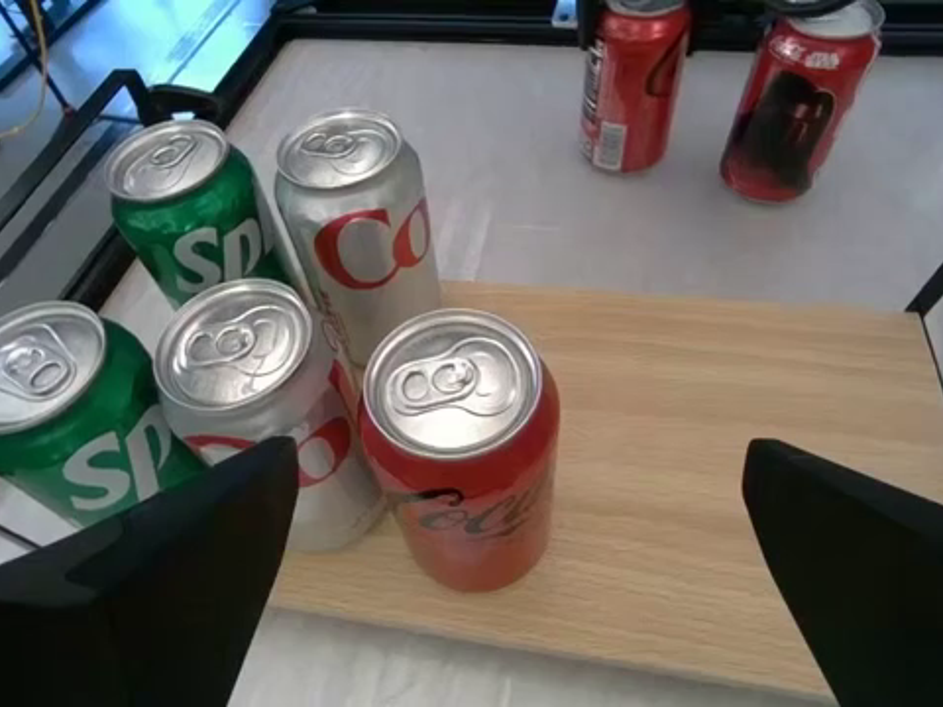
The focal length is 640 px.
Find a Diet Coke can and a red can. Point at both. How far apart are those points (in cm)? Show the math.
Diet Coke can: at (352, 207), depth ≈ 25.9 cm
Red can: at (462, 403), depth ≈ 19.0 cm
Offset across the image ≈ 8.6 cm
Depth offset = 25.9 - 19.0 = 6.9 cm
Distance = √(offset across the image² + depth offset²) = √(8.6² + 6.9²) = 11.0 cm
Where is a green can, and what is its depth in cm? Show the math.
Location: (191, 217)
Edge pixels: (122, 234), (260, 193)
Size in the image = √((260 - 122)² + (234 - 193)²) = 144 px
Physical size ≈ 6.2 cm
Depth = focal length · physical size / size in the image = 640 · 6.2 / 144 = 27.6 cm
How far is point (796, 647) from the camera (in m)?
0.250
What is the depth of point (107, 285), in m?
0.483
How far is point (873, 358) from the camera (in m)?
0.324
